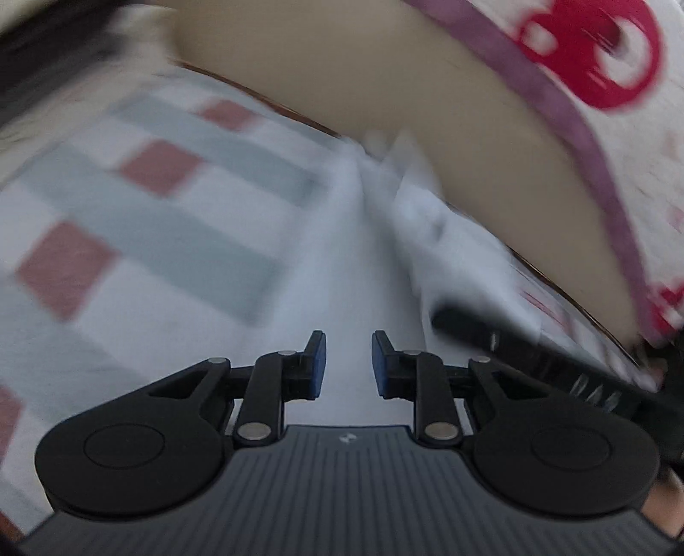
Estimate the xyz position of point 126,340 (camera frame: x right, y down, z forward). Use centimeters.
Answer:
(-14.5, 4.2, 17.0)

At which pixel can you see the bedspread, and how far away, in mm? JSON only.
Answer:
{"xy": [150, 205], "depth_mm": 232}

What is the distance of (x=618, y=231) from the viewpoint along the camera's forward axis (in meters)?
0.39

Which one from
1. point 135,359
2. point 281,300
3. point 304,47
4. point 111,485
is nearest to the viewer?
point 111,485

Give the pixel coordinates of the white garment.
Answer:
(364, 265)

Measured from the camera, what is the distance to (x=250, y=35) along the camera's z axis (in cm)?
34.0

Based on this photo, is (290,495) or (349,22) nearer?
(290,495)

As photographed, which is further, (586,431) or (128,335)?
(128,335)

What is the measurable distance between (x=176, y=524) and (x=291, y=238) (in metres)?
0.27

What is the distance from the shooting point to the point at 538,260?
481mm

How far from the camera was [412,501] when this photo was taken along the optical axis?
0.143 ft

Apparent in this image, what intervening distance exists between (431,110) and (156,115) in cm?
34.8

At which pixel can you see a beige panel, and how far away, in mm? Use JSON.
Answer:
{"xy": [385, 77], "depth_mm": 360}

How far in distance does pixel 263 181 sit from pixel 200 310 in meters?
0.17

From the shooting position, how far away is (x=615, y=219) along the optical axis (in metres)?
0.38

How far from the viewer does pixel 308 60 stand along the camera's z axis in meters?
0.36

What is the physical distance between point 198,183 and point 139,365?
0.18m

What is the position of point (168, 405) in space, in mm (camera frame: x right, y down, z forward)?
(-44, 32, 65)

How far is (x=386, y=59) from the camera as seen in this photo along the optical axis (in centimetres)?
34.2

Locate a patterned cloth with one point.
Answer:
(599, 64)

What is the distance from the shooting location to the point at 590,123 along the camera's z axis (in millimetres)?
298
